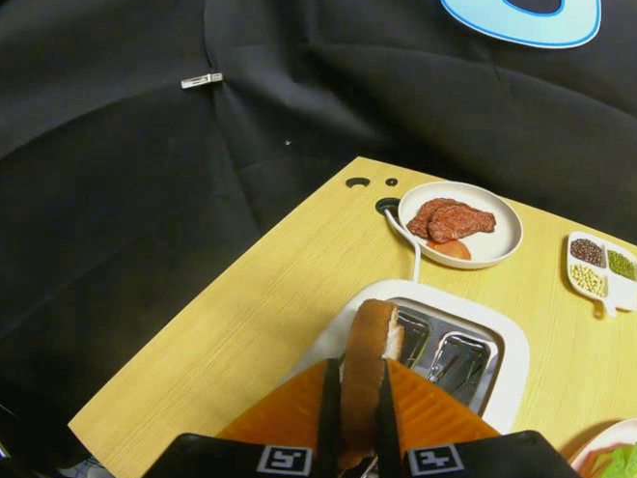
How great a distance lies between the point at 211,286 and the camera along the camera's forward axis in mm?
424

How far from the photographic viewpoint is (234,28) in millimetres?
556

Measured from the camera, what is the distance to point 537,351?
27.4 centimetres

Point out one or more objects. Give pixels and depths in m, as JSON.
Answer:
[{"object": "white plate", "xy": [492, 250], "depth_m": 0.407}, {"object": "wooden table", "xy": [218, 335], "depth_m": 0.356}, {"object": "white toaster", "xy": [508, 346], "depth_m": 0.147}]

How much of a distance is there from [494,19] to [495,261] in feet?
1.500

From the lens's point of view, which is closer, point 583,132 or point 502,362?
point 502,362

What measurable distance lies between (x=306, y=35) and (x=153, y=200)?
516 mm

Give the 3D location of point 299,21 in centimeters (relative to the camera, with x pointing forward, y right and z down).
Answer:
(51.9, -6.2, -52.6)

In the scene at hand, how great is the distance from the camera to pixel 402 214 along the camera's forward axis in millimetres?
476

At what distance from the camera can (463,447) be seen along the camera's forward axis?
6.1 centimetres

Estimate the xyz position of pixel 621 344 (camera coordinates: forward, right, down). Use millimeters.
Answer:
(242, 383, 159)

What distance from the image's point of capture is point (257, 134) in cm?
75.9

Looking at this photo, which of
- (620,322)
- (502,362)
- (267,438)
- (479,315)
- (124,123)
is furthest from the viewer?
(124,123)

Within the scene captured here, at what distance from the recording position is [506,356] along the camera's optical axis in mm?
142

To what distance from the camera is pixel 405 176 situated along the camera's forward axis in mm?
600

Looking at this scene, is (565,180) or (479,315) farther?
(565,180)

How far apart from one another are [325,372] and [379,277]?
28.0 centimetres

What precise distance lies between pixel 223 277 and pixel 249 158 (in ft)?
1.529
